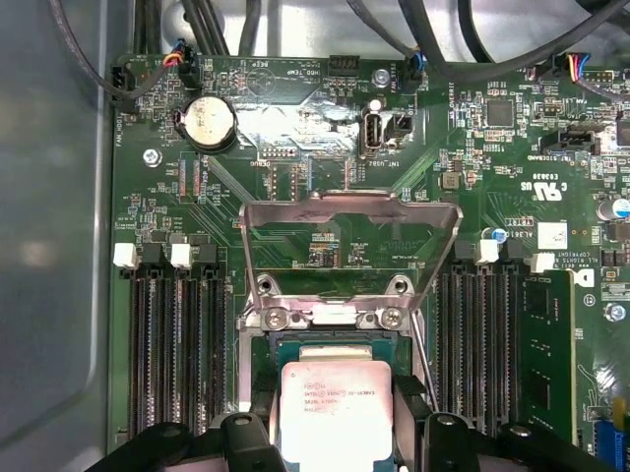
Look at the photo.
sensor-to-cpu at column 337, row 407 distance:
146 mm
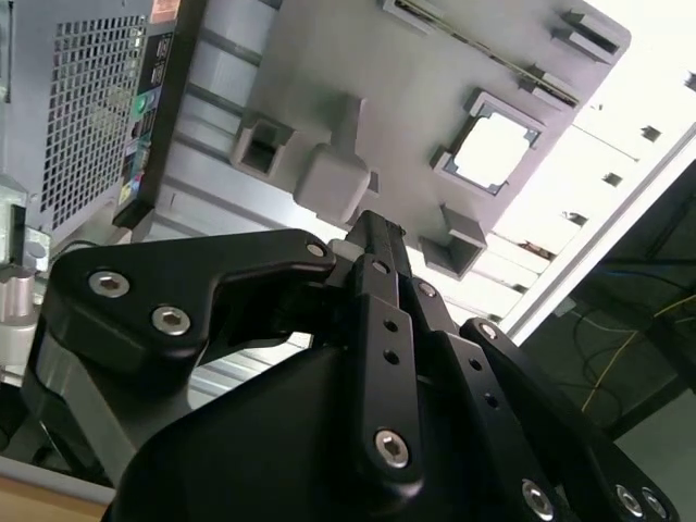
sensor-to-tray at column 413, row 98 distance:
307 mm
